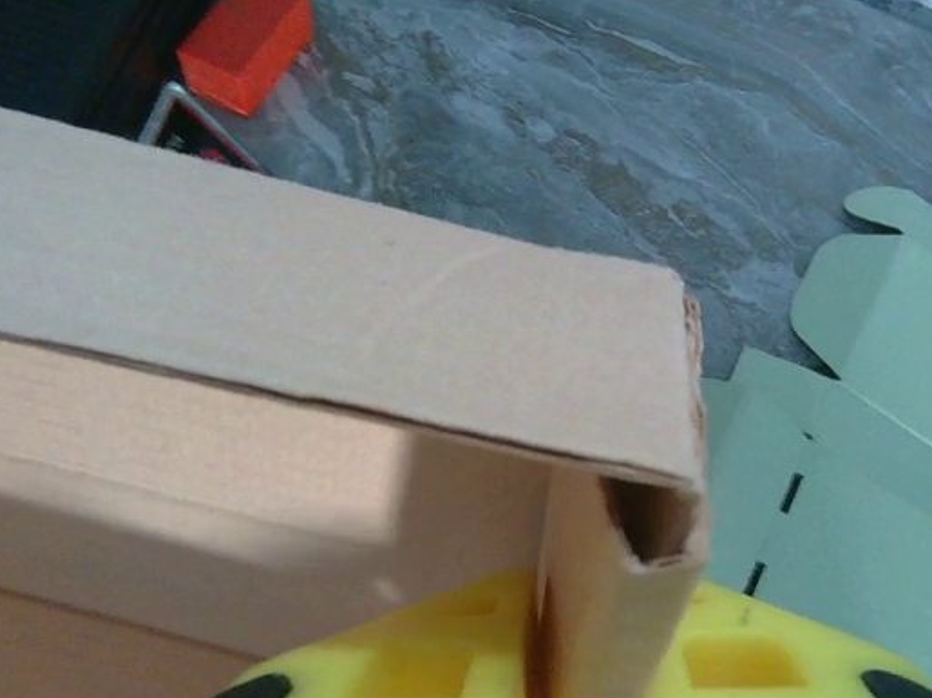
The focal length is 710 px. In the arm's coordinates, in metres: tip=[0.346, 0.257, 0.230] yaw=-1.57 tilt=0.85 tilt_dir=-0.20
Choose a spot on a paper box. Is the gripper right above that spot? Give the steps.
Paper box: at (927, 440)
Where the gripper would land: (576, 599)
Offset right in the picture ~ 0.226 m
Offset up in the picture ~ 0.078 m
Picture right, in the arm's axes = (cos(yaw), sin(yaw)) = (cos(-1.57), sin(-1.57)) = (0.001, -1.000)
Picture up, in the arm's axes = (-sin(yaw), cos(yaw)) = (1.000, 0.001)
Move = offset right * picture right + offset up * picture up = 0.226 * (0.001, -1.000) + 0.078 * (1.000, 0.001) = (0.078, -0.226) m
New position = tip + move = (0.346, 0.257) + (0.078, -0.226) = (0.424, 0.031) m
Length of the move = sqrt(0.078**2 + (-0.226)**2) = 0.239 m
Lined up (within 0.02 m)? 0.239 >= 0.02, so no
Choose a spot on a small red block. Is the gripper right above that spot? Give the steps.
Small red block: at (247, 37)
Where the gripper would land: (576, 599)
Offset right in the picture ~ -0.108 m
Offset up in the picture ~ 0.240 m
Picture right, in the arm's axes = (cos(yaw), sin(yaw)) = (cos(-1.57), sin(-1.57)) = (0.001, -1.000)
Picture up, in the arm's axes = (-sin(yaw), cos(yaw)) = (1.000, 0.001)
Move = offset right * picture right + offset up * picture up = -0.108 * (0.001, -1.000) + 0.240 * (1.000, 0.001) = (0.240, 0.108) m
New position = tip + move = (0.346, 0.257) + (0.240, 0.108) = (0.586, 0.365) m
Length of the move = sqrt(0.240**2 + 0.108**2) = 0.263 m
Lined up (within 0.02 m)? 0.263 >= 0.02, so no
